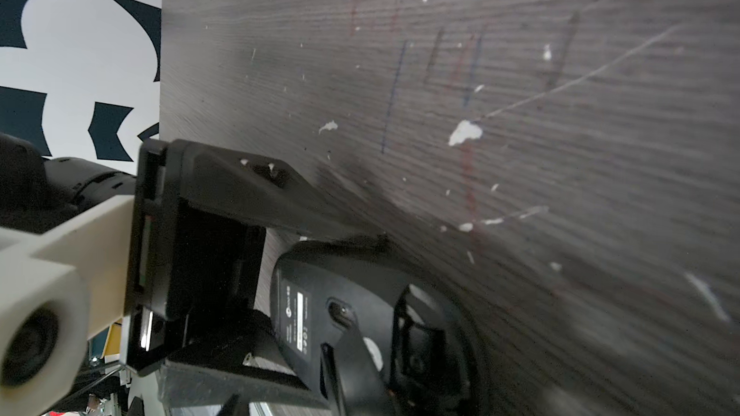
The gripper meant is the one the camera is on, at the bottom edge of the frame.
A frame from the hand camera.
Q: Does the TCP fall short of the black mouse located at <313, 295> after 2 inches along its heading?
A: No
